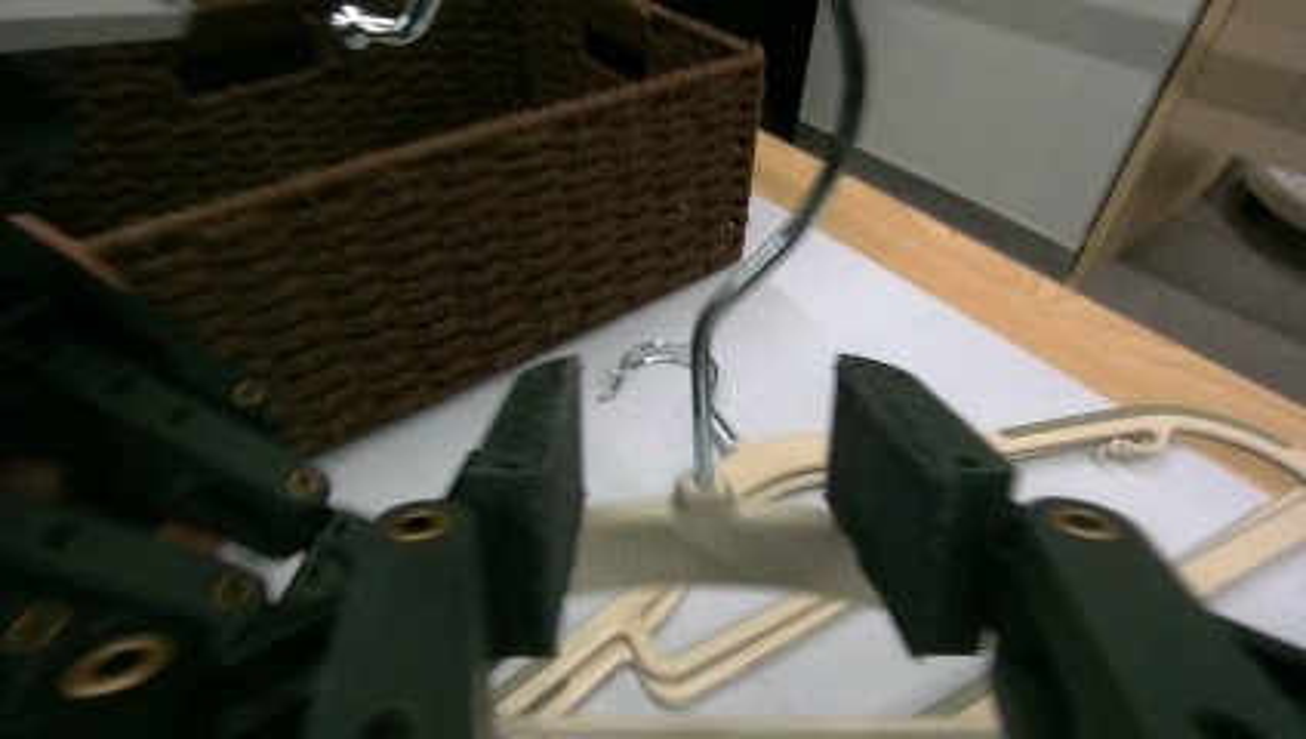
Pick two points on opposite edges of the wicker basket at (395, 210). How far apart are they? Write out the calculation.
True span: about 40.7 cm
Edge pixels: (63, 226), (740, 226)
Apparent span = 740 - 63 = 677 px
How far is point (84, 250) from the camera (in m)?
0.202
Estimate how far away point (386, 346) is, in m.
0.281
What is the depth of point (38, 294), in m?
0.116
